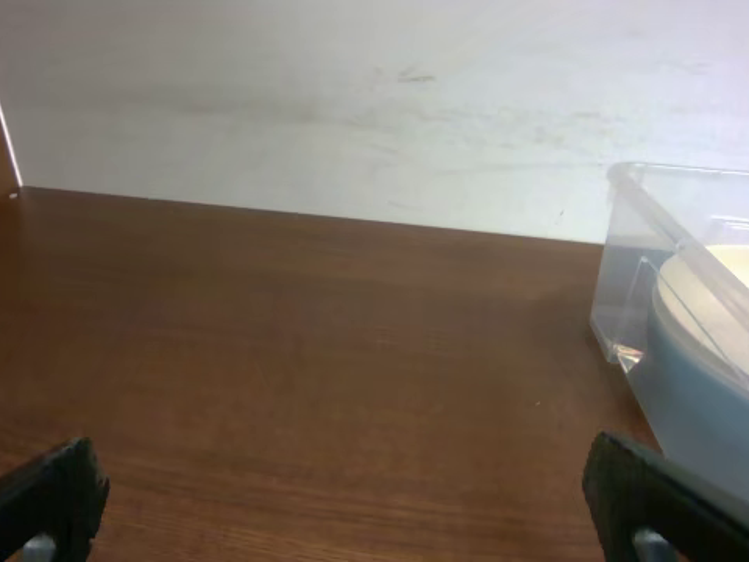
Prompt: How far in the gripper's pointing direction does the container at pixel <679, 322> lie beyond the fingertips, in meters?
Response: Approx. 0.198 m.

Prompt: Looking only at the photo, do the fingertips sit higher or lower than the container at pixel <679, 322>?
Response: Lower.

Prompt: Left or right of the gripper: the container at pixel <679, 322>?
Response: Right.

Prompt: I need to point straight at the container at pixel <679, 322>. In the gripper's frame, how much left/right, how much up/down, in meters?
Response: 0.204 m to the right; 0.087 m down.

